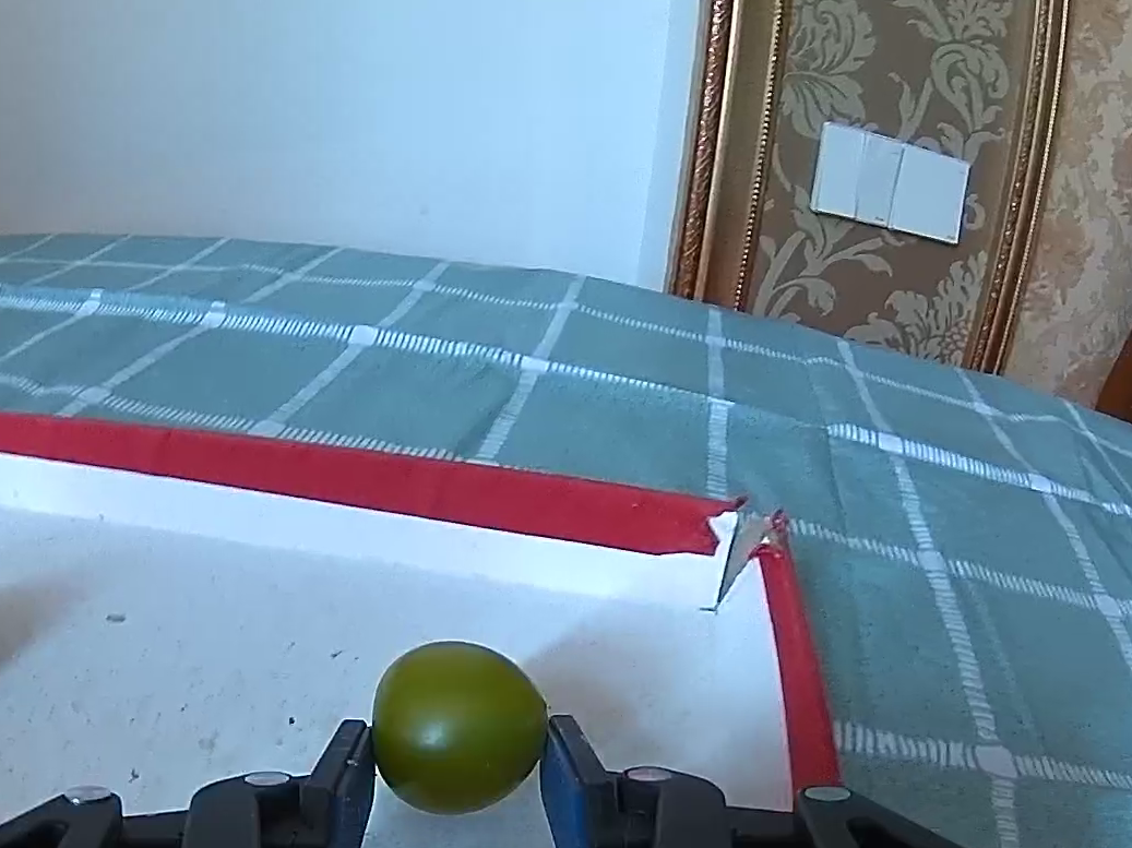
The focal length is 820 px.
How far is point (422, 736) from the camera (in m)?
0.132
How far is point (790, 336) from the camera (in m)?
0.472
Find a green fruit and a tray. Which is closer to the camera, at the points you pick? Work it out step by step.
Green fruit: pixel (461, 723), depth ~ 13.2 cm
Tray: pixel (164, 613), depth ~ 21.9 cm
Comparison: 13.2 < 21.9
Closer: green fruit
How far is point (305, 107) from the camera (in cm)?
70.5
